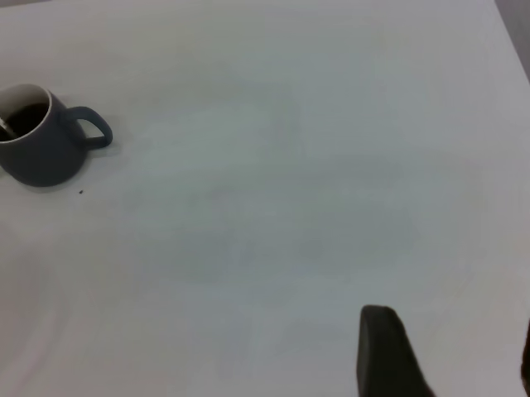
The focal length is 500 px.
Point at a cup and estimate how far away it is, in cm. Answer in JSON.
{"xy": [37, 148], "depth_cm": 51.2}
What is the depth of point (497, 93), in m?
0.583
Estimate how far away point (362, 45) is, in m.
0.633
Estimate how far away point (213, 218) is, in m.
0.529
